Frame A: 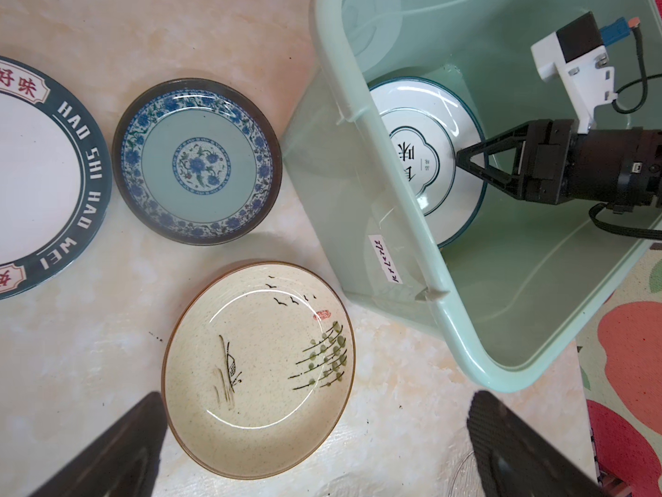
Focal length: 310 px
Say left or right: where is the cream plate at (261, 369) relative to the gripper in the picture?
left
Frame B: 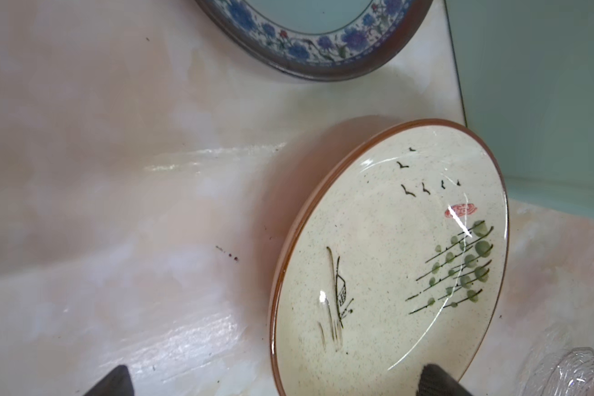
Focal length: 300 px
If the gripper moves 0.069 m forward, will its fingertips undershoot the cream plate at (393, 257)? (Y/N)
Y
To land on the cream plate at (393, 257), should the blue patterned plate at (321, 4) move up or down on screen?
down
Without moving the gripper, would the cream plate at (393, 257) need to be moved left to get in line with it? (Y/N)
Y
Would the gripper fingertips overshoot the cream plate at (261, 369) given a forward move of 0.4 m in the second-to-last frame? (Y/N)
Y
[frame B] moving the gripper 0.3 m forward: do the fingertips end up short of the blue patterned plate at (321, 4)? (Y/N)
N
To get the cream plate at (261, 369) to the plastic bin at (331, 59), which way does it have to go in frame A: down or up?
up
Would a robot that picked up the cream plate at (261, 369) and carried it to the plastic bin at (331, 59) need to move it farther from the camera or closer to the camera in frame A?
closer
